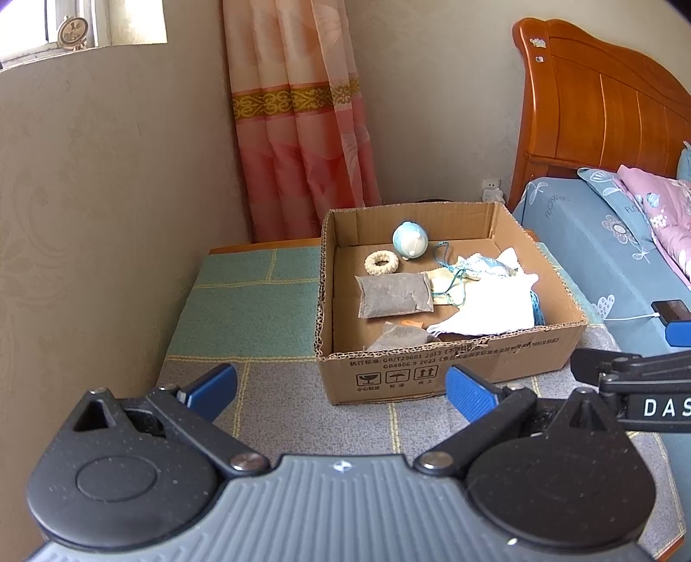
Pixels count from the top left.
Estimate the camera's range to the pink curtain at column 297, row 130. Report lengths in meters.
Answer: About 0.660 meters.
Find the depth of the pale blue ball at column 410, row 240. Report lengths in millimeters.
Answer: About 394 millimeters.
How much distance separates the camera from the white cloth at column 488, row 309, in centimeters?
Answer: About 27.9 centimeters.
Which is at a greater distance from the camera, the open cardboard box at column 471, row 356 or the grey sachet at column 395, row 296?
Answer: The grey sachet.
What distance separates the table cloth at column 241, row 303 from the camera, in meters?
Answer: About 0.398 meters.
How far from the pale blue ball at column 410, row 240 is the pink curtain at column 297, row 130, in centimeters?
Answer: About 44.1 centimeters.
